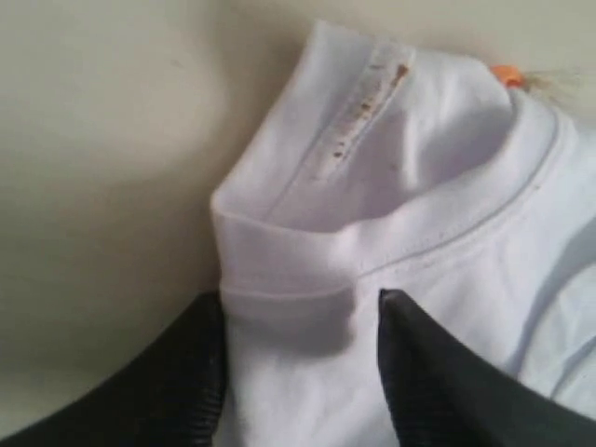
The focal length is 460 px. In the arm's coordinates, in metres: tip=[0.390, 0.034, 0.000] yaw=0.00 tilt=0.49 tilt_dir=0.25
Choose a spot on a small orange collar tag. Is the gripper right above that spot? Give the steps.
Small orange collar tag: pixel (507, 75)
Where the gripper would land: (302, 325)
Gap right in the picture ≈ 0.085 m
Gap up in the picture ≈ 0.064 m
Picture right, in the arm's axes = (cos(yaw), sin(yaw)) = (cos(0.00), sin(0.00)) = (1.000, 0.000)
Picture up, in the arm's axes = (-sin(yaw), cos(yaw)) = (0.000, 1.000)
Move = gap right × picture right + gap up × picture up = 0.085 × (1.000, 0.000) + 0.064 × (0.000, 1.000) = (0.085, 0.064) m
Goal = tip + move = (0.390, 0.034) + (0.085, 0.064) = (0.475, 0.098) m
Length of the move = √(0.085² + 0.064²) = 0.106 m
Lined up (within 0.02 m)? 0.106 ≥ 0.02, so no
